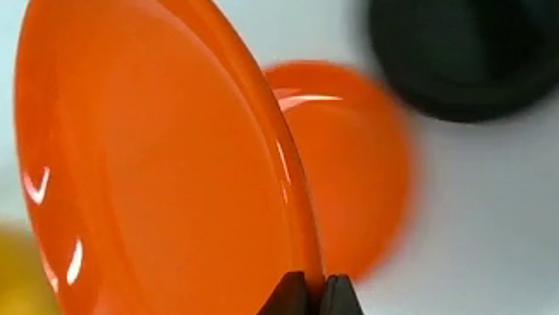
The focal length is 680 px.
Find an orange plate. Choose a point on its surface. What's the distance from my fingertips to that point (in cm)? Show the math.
Where the fingertips would meet: at (317, 292), depth ≈ 14.9 cm
Orange plate: at (350, 128), depth ≈ 41.6 cm
Ahead = object depth − fingertip depth = 41.6 − 14.9 = 26.7 cm
Right of the fingertips ≈ 1.0 cm
Down from the fingertips ≈ -6.6 cm
Straight-line distance = √(ahead² + right² + down²) = √(26.7² + 1.0² + (-6.6)²) = 27.5 cm
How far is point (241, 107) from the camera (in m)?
0.166
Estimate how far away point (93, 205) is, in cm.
22.0
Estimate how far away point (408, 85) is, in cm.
40.5
